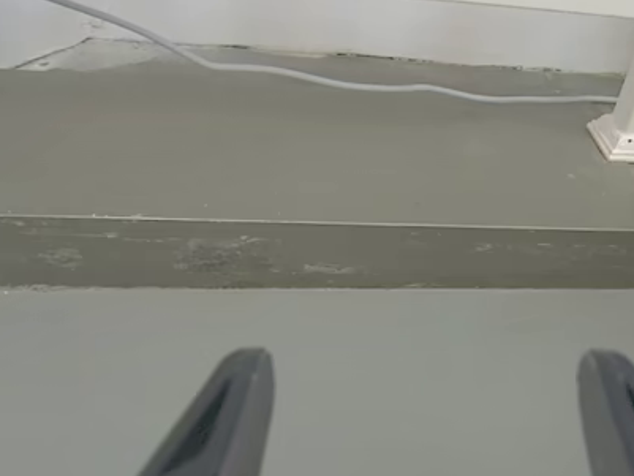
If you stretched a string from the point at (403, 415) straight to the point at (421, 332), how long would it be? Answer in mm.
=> 94 mm
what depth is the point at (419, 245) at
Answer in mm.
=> 683 mm
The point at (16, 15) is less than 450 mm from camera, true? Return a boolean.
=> false
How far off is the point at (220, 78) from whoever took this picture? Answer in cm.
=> 83.6 cm
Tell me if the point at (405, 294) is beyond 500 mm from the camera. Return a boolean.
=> true
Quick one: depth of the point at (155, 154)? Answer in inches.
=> 28.4 in
